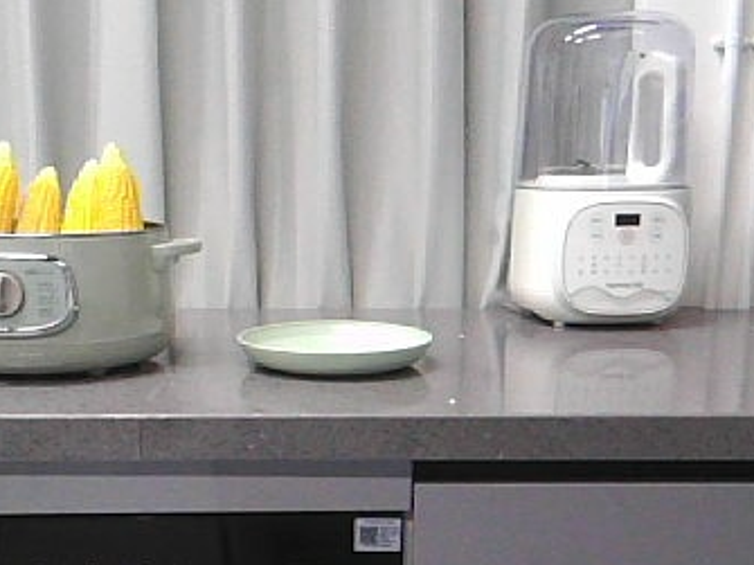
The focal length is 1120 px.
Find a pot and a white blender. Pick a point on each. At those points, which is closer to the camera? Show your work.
Pot: at (32, 296), depth ≈ 94.9 cm
White blender: at (602, 194), depth ≈ 130.0 cm
Comparison: 94.9 < 130.0
Closer to the camera: pot
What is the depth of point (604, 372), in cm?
108.9
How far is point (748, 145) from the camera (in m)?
1.474
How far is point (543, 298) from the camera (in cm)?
134.8
